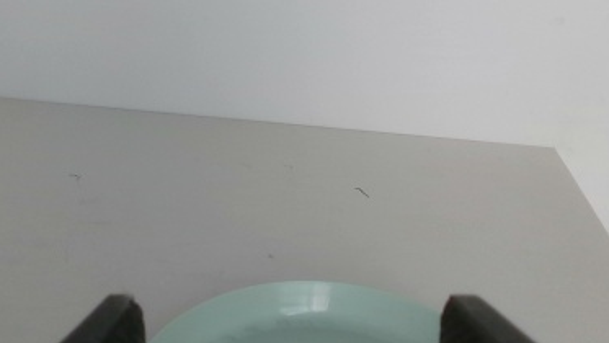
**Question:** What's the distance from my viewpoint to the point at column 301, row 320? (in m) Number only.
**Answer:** 0.406

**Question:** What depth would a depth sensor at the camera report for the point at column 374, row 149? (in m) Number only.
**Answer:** 0.635

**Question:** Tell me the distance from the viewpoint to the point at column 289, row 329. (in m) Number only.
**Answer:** 0.404

